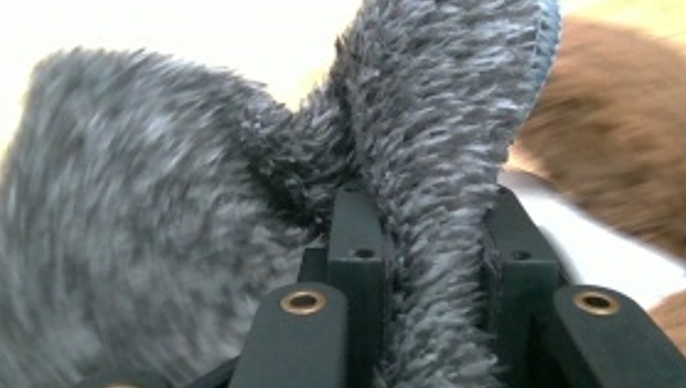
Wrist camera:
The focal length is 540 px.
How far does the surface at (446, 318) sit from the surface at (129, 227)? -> 8.5cm
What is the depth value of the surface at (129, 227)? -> 13.5cm
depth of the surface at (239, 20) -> 34.5cm
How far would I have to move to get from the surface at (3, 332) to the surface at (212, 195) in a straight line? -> 5.6cm
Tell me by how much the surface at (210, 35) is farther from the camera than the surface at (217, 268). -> 20.3cm
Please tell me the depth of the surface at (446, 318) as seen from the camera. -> 8.7cm
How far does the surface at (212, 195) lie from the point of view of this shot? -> 14.1cm
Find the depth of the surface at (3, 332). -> 12.4cm
